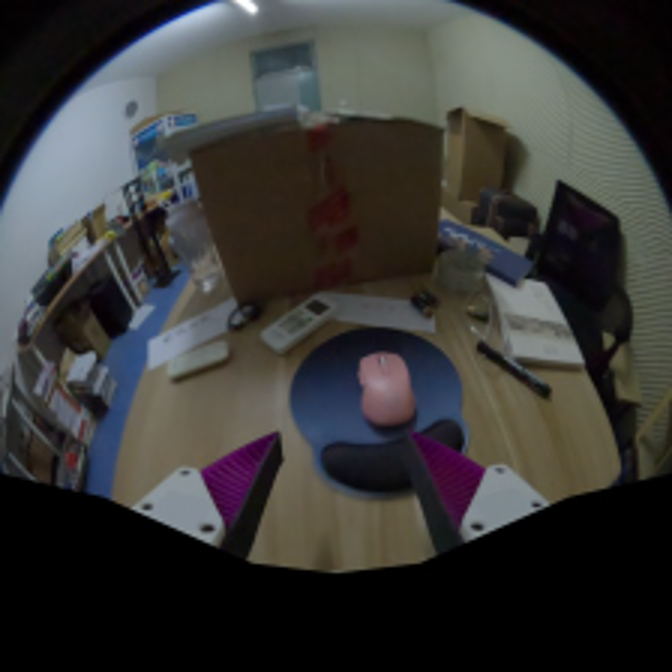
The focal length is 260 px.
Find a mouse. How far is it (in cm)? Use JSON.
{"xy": [388, 400], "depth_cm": 28.2}
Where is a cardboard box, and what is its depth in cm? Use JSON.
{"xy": [289, 208], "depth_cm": 37.6}
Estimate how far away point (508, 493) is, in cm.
6.9
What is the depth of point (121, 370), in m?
1.388
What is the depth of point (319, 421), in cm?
30.7
